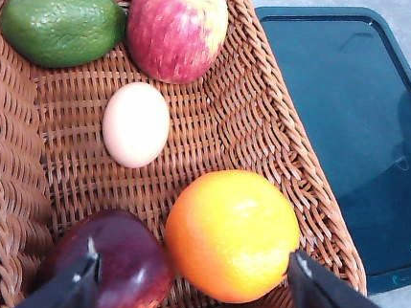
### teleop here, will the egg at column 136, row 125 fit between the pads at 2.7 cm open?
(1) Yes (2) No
(2)

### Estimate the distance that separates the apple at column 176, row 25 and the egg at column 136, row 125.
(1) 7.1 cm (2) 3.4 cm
(1)

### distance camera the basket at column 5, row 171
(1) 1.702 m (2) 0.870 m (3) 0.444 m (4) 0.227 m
(4)

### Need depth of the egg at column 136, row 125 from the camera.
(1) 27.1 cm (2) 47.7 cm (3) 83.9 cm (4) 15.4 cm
(1)

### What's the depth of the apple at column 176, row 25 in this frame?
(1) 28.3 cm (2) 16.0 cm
(1)

